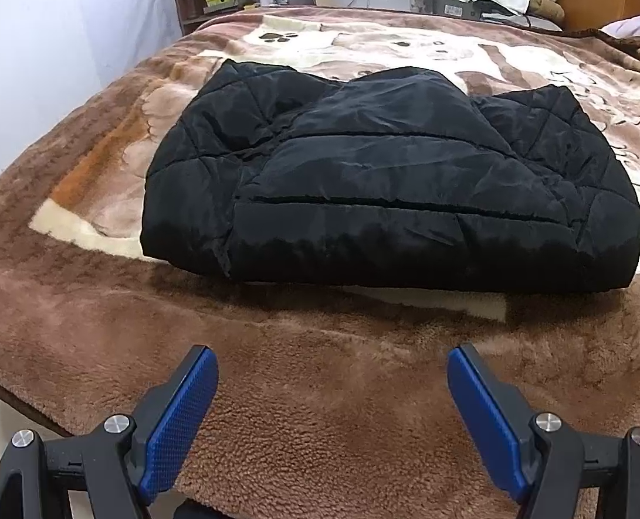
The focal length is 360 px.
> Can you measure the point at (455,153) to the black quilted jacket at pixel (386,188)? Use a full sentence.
A straight line from the point at (455,153) to the black quilted jacket at pixel (386,188) would be 7.2 centimetres long.
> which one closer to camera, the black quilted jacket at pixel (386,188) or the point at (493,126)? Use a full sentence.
Checking the black quilted jacket at pixel (386,188) against the point at (493,126), the one with less depth is the black quilted jacket at pixel (386,188).
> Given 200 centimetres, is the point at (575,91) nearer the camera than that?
Yes.
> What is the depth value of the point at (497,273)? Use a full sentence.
The point at (497,273) appears at a camera distance of 27.4 centimetres.
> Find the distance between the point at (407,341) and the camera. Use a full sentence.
The picture puts the point at (407,341) at a depth of 30.8 centimetres.
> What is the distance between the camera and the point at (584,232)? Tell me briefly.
The point at (584,232) is at a depth of 25.8 centimetres.
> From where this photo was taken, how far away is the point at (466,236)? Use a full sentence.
From the lens, the point at (466,236) is about 26.8 centimetres away.
